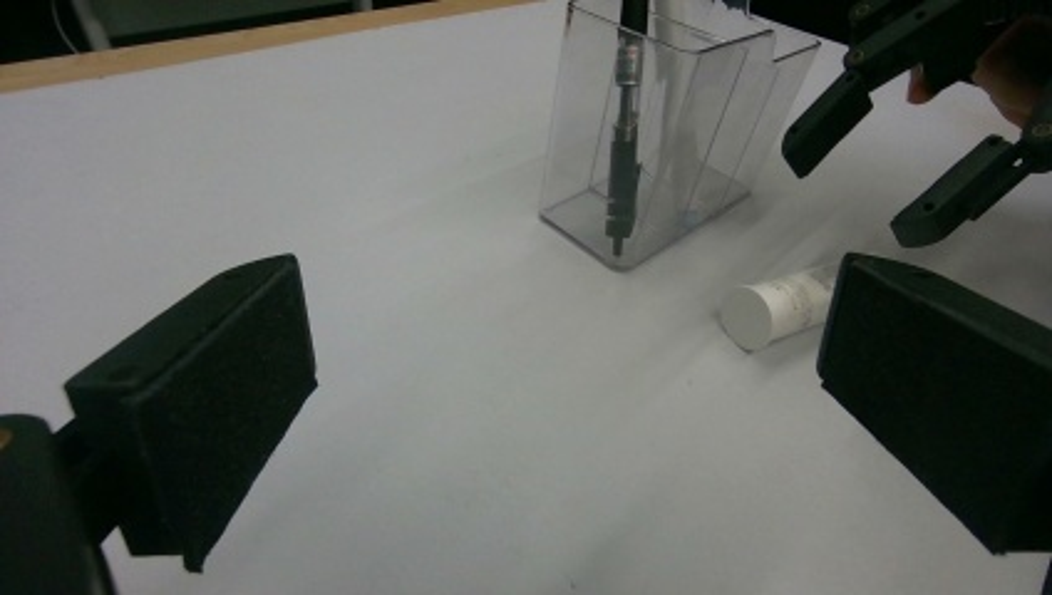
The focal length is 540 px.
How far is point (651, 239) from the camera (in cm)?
24.9
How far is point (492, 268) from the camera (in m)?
0.248
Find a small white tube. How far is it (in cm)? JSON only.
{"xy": [775, 308], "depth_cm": 21.0}
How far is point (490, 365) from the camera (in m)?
0.206
